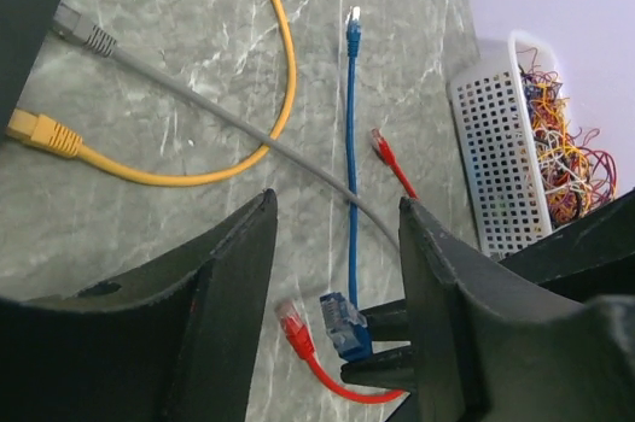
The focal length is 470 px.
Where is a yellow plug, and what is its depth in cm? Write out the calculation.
Pixel: (41, 133)
Edge pixels: (40, 148), (50, 118)
Size in the image = √((50 - 40)² + (148 - 118)²) = 32 px
Real size ≈ 1.4 cm
Distance = focal length · real size / size in the image = 470 · 1.4 / 32 = 20.6 cm
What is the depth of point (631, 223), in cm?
15.5
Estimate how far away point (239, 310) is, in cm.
10.3
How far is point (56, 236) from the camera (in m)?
0.222
